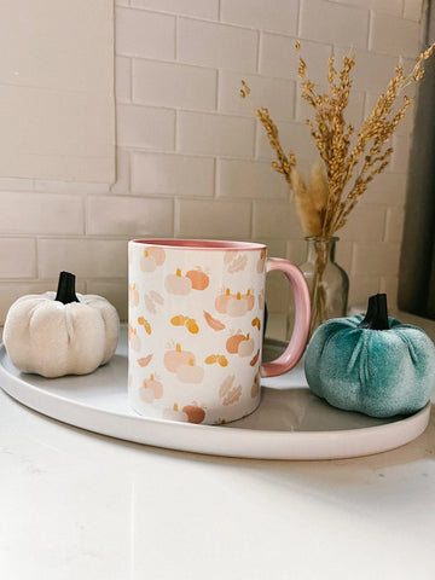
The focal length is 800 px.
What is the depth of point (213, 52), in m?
0.728
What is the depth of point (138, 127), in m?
0.713
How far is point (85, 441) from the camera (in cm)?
44.5
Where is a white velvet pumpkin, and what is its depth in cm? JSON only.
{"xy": [61, 334], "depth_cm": 51.1}
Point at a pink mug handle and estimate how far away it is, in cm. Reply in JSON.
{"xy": [299, 319], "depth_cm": 49.7}
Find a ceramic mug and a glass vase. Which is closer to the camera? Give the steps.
Ceramic mug: pixel (203, 326), depth: about 44.2 cm
Glass vase: pixel (324, 280), depth: about 61.7 cm
Compare the depths: 44.2 < 61.7
Answer: ceramic mug
